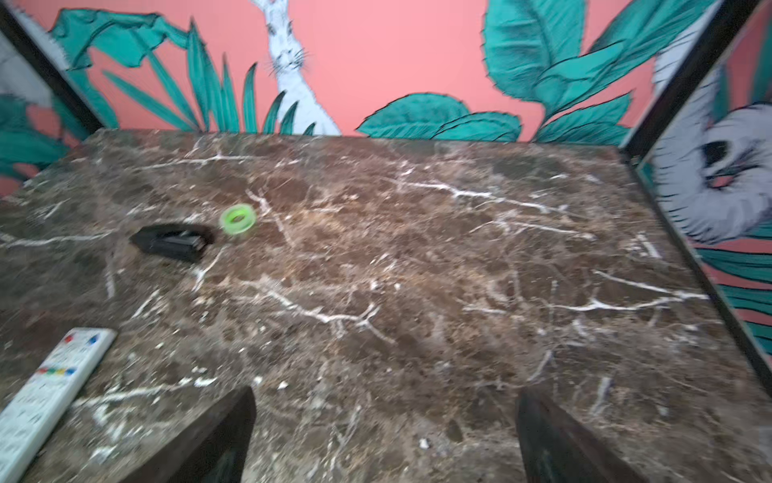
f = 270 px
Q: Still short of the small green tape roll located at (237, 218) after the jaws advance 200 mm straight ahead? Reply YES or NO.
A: YES.
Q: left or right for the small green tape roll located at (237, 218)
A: Should be left.
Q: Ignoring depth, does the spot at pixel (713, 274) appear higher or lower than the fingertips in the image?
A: The spot at pixel (713, 274) is higher in the image.
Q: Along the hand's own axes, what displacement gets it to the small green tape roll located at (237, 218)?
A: Shift 225 mm to the left, 63 mm down and 343 mm forward.
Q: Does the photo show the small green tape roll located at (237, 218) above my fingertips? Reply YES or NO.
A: YES.
